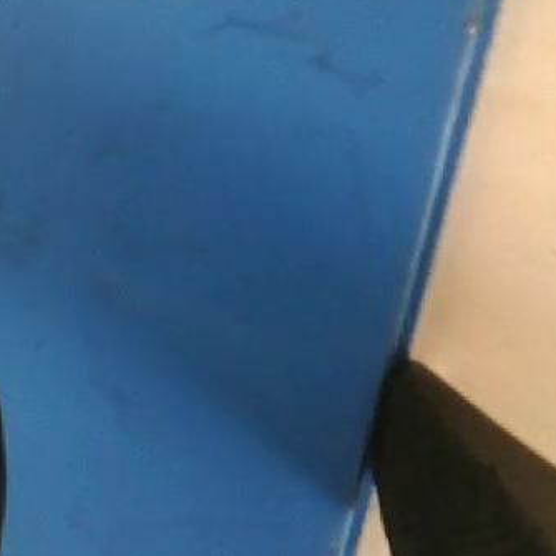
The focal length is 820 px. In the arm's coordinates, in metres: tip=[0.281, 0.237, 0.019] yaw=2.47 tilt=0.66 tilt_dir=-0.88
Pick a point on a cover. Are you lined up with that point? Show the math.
Cover: at (118, 146)
Where the gripper would land if lowered vertically: (220, 421)
Gap right in the picture ~ -0.017 m
Gap up in the picture ~ 0.042 m
Picture right, in the arm's axes = (cos(yaw), sin(yaw)) = (cos(2.47), sin(2.47)) = (-0.783, 0.622)
Picture up, in the arm's axes = (-sin(yaw), cos(yaw)) = (-0.622, -0.783)
Move = gap right * picture right + gap up * picture up = -0.017 * (-0.783, 0.622) + 0.042 * (-0.622, -0.783) = (-0.013, -0.043) m
New position = tip + move = (0.281, 0.237) + (-0.013, -0.043) = (0.268, 0.194) m
Distance to move = sqrt((-0.013)**2 + (-0.043)**2) = 0.045 m
Lined up (within 0.02 m)? 0.045 >= 0.02, so no
